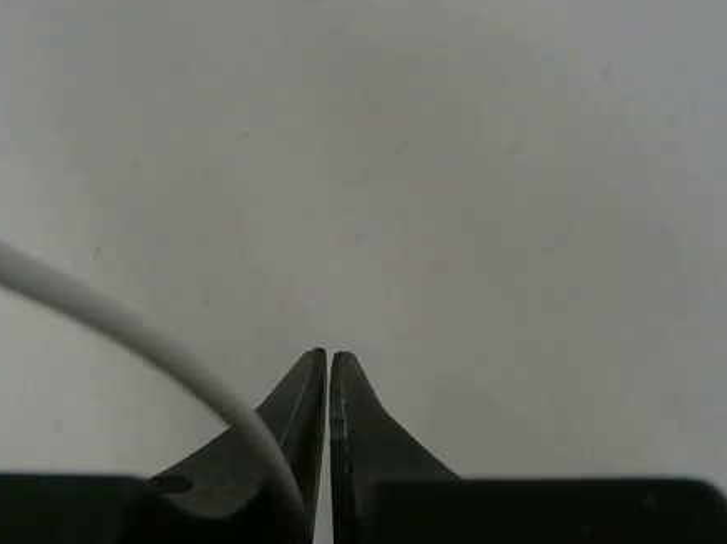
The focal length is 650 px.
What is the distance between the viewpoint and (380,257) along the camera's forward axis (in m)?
0.256

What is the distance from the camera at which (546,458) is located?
0.694 feet

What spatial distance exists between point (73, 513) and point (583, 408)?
20.4 centimetres

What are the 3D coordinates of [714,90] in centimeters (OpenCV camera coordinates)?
(14.4, -7.5, 26.9)

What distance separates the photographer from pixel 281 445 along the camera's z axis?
3.92 inches

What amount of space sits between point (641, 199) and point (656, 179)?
0.011 metres

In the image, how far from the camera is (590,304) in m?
0.234

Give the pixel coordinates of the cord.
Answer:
(75, 296)

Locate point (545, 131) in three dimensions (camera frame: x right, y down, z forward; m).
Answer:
(0.075, -0.058, 0.273)

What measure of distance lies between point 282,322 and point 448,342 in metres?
0.064

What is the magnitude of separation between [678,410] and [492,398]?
6.0 cm

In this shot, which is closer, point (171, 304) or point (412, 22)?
point (171, 304)

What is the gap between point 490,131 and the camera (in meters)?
0.277

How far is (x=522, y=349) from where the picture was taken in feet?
0.755

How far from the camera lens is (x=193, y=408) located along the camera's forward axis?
23.8 centimetres

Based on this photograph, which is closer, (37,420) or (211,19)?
(37,420)

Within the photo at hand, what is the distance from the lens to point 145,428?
9.34 inches

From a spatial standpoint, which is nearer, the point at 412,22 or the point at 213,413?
the point at 213,413
